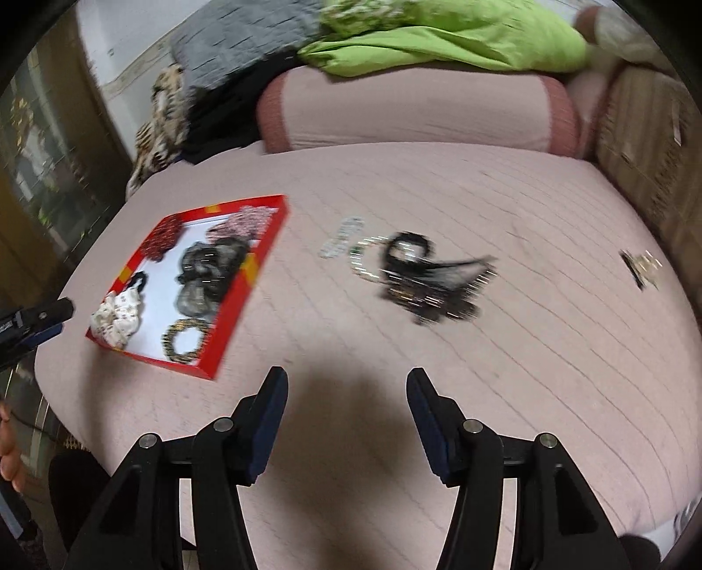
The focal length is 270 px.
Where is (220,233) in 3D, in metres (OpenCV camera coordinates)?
(-0.164, -0.089, 0.317)

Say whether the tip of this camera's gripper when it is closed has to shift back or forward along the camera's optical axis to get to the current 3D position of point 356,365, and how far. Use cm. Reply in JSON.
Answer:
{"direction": "forward", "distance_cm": 8.3}

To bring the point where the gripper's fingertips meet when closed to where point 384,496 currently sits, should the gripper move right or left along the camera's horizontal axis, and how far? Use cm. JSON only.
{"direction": "right", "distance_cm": 2.4}

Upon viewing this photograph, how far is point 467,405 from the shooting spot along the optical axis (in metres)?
0.174

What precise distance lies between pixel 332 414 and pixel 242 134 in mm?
756

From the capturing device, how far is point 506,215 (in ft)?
0.955

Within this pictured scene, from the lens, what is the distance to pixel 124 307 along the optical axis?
10.21 inches

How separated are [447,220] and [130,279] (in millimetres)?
475

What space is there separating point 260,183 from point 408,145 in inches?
11.81

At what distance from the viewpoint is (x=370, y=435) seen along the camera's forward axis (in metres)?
0.174

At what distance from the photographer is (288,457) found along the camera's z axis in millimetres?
171

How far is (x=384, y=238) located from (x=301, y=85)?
492mm

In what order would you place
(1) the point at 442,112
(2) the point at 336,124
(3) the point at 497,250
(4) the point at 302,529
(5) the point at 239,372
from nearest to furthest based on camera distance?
(4) the point at 302,529 → (5) the point at 239,372 → (3) the point at 497,250 → (1) the point at 442,112 → (2) the point at 336,124

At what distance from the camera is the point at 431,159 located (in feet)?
1.344

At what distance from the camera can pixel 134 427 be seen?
0.631 feet

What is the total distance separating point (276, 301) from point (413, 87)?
521 mm

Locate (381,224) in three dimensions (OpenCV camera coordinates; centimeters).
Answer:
(4.3, -9.4, 31.7)

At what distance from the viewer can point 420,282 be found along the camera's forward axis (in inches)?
8.48

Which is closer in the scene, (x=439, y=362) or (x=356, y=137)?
(x=439, y=362)

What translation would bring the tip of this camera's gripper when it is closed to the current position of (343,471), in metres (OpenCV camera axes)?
(-0.003, 0.081, 0.031)

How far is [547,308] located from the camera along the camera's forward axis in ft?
0.672

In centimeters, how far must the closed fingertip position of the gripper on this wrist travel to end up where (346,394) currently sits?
7.6

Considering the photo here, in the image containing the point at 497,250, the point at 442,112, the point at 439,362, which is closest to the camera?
the point at 439,362

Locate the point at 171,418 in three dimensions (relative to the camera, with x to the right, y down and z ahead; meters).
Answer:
(-0.165, 0.110, 0.197)

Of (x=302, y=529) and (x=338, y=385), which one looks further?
(x=338, y=385)

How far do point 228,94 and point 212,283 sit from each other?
0.677 metres

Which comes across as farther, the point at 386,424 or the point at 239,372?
the point at 239,372
